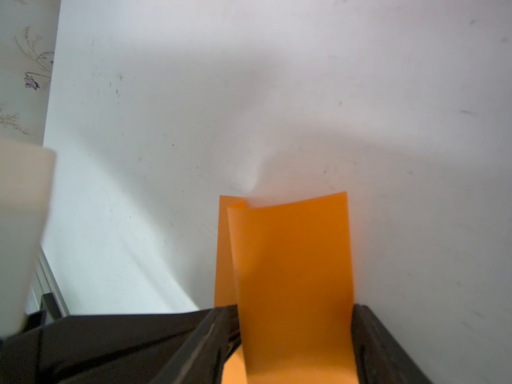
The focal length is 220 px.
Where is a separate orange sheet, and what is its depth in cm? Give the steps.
Pixel: (310, 360)
Edges: (236, 298), (353, 291)
Size in the image = sqrt((353 - 236)^2 + (298 - 291)^2) = 117 px
Physical size ≈ 5.0 cm
Distance from the camera = focal length * physical size / size in the image = 220 * 5.0 / 117 = 9.4 cm
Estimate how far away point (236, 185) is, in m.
0.127
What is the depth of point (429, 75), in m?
0.077
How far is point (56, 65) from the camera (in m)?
0.332
